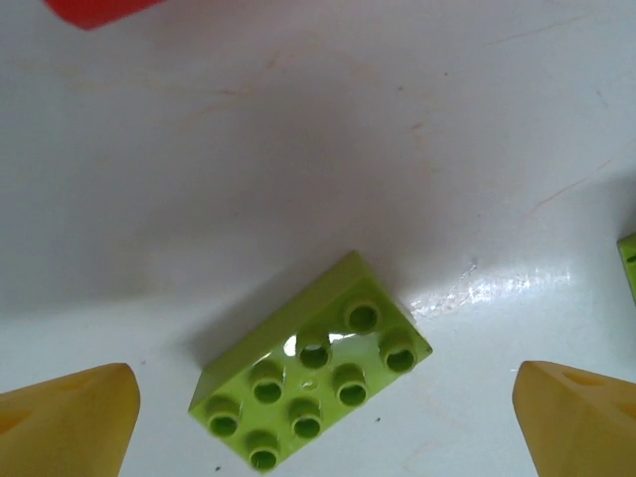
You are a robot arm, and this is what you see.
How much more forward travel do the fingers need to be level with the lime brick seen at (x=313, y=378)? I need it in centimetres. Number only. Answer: 0.9
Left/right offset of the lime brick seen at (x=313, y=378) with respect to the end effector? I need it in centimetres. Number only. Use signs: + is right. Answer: -0.3
